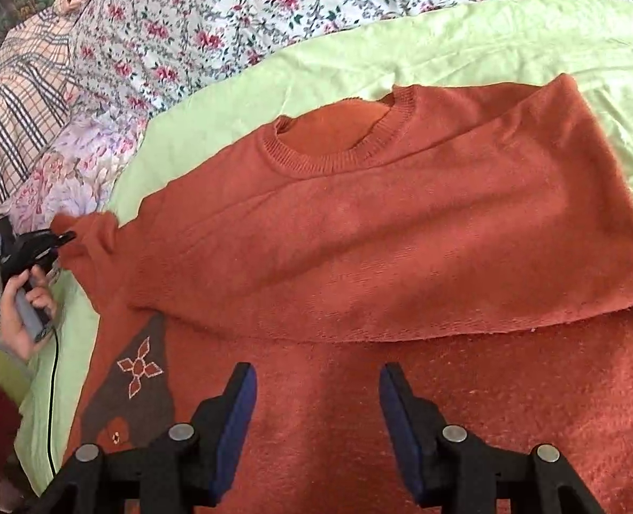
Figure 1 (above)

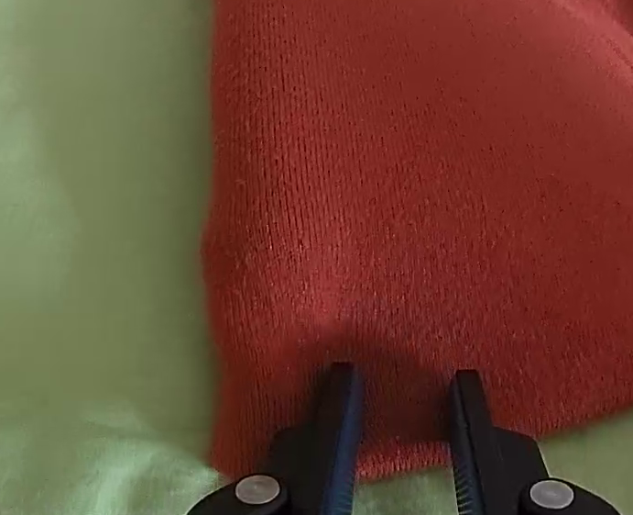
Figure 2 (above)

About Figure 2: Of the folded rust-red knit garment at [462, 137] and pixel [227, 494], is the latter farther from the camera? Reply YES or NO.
NO

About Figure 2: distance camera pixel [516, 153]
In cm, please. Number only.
16.0

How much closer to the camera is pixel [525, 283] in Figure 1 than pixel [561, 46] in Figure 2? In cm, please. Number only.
4.9

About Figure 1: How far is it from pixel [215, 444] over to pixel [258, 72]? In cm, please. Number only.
49.7

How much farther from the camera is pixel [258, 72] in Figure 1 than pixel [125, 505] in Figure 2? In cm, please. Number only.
32.9

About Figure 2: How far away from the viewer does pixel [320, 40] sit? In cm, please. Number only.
16.7

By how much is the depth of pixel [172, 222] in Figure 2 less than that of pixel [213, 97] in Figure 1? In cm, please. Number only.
32.0

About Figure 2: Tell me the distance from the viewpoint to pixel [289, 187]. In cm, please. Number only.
13.9

